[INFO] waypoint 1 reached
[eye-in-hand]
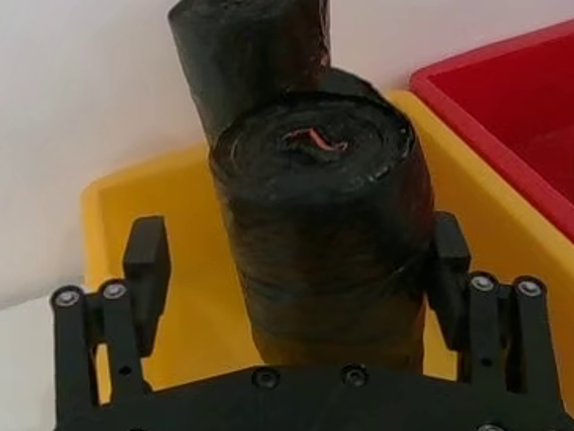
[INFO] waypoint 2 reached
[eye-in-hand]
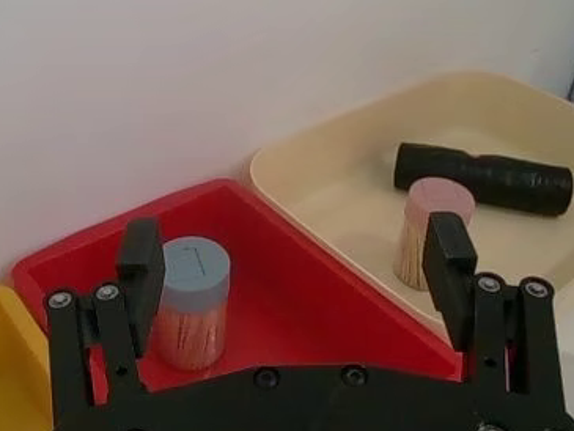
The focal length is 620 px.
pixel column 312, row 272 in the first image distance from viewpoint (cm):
15.5
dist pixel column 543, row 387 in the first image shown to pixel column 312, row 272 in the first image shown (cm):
5.7
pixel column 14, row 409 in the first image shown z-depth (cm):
29.3
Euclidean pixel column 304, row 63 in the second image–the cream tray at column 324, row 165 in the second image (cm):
11.7
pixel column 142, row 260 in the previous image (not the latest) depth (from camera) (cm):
16.3
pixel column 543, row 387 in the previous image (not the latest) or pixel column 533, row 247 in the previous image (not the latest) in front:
pixel column 543, row 387 in the previous image (not the latest)
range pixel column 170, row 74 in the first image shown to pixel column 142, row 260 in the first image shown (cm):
16.3
